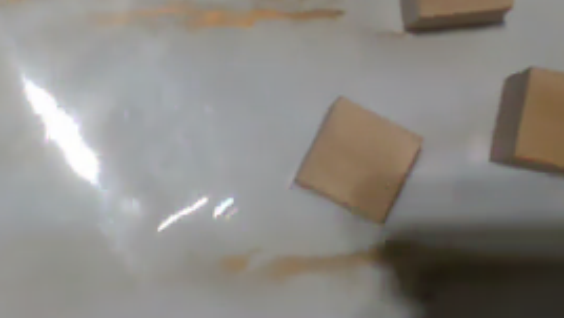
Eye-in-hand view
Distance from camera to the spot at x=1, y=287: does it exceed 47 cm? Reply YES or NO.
NO.
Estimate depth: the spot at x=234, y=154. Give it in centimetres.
33 cm.
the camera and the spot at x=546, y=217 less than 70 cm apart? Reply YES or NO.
YES.
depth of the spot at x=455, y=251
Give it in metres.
0.34 m.
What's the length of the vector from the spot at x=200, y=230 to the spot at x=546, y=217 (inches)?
5 in.
